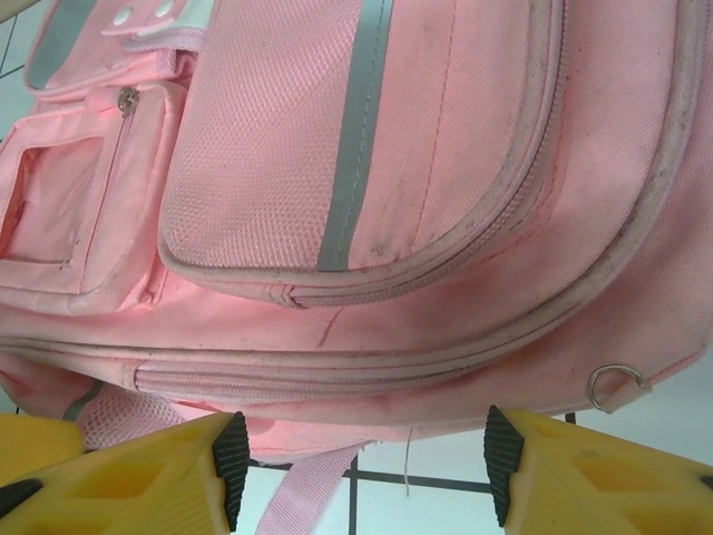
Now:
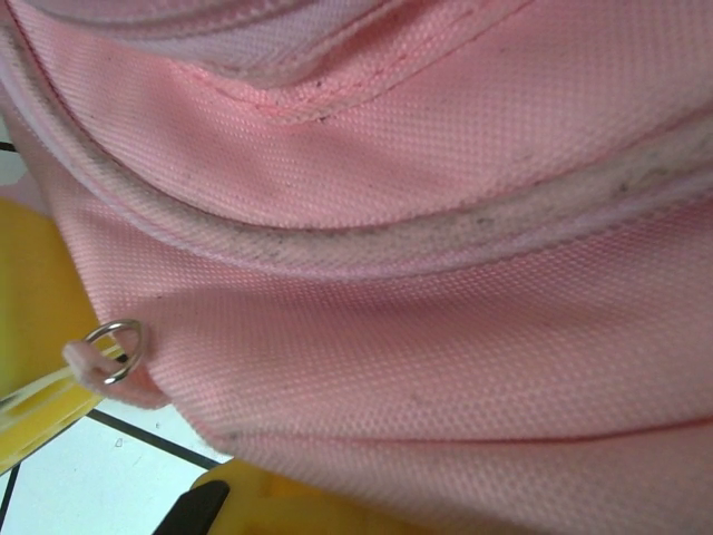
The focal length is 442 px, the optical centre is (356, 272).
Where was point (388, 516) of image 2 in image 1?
on the gripper
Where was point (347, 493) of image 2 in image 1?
on the gripper
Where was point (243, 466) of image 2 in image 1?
on the gripper
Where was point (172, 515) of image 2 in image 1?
on the gripper
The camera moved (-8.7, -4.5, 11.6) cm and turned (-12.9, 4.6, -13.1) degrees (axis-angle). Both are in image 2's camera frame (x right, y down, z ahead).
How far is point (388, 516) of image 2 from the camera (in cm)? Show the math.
Match in image 1: it moves with the camera, so can't triangulate
Estimated depth: about 5.6 cm
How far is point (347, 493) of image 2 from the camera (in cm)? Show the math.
Match in image 1: it moves with the camera, so can't triangulate
Estimated depth: about 5.8 cm
